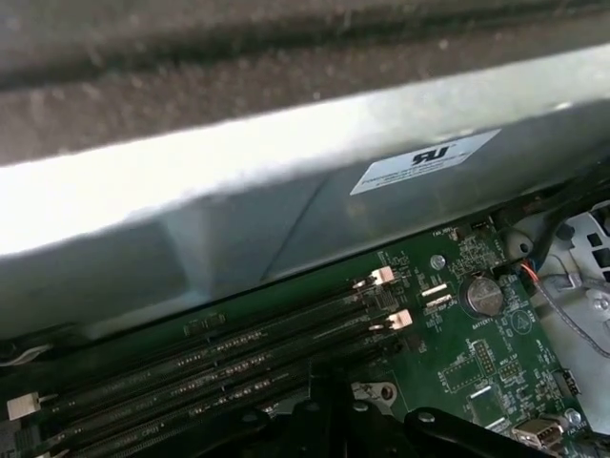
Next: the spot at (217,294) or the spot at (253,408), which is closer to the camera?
spot at (253,408)
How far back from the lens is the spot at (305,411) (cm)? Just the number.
10.1
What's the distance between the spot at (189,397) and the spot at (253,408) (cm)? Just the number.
6.5
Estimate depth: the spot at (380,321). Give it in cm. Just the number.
17.3
